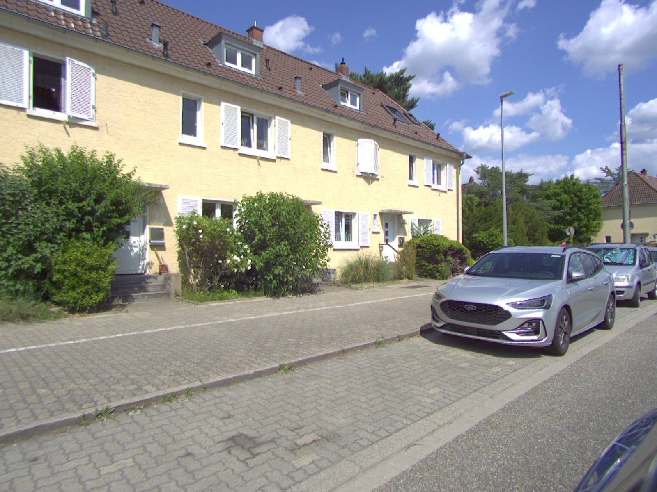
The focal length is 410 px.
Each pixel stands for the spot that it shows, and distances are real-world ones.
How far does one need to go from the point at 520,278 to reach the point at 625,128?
2454 centimetres

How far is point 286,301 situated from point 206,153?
5.14 m

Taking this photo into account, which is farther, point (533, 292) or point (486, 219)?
point (486, 219)

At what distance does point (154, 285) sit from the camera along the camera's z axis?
10.1 m

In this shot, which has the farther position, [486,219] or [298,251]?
[486,219]

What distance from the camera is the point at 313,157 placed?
14.9m

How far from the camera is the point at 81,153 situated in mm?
9215

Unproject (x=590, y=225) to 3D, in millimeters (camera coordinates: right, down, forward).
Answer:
(31059, -2345, 51079)

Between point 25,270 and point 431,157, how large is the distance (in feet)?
57.8

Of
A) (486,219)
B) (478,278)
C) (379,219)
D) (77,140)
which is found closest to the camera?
(478,278)

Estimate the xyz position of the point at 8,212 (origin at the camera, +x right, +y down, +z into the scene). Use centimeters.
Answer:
(-567, -56, 681)

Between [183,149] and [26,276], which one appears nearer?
[26,276]

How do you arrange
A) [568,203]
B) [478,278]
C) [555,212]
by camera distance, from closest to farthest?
1. [478,278]
2. [555,212]
3. [568,203]

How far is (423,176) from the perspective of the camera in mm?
20014

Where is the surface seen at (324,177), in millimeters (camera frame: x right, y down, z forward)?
(-174, -2474, 15331)

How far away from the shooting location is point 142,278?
398 inches

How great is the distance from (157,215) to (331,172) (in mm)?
6992

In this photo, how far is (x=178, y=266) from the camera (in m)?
11.2

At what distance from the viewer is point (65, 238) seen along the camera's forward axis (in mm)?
7551

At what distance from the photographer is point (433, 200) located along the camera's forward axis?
67.6 ft

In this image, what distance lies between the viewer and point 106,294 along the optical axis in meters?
8.84

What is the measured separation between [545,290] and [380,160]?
12.7m

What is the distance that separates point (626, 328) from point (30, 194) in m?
11.7
